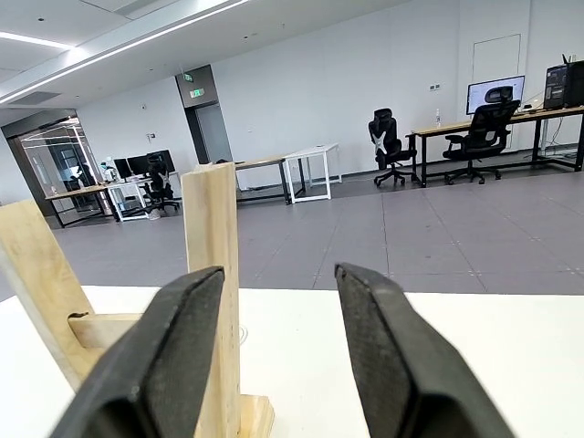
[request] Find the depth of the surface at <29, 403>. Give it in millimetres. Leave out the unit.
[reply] 335
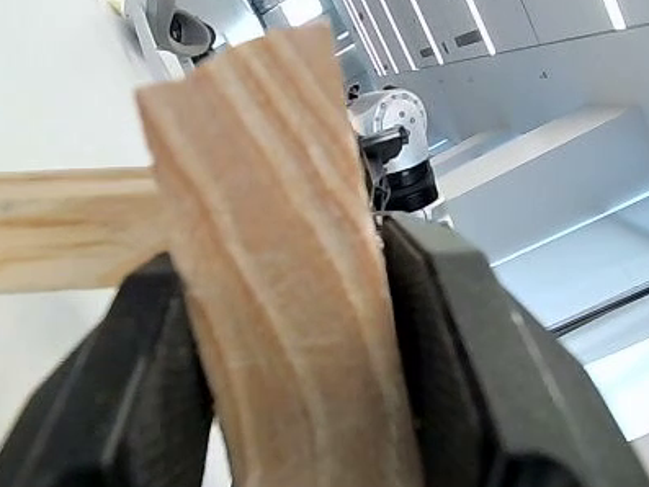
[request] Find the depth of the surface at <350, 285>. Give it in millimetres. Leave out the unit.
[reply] 71
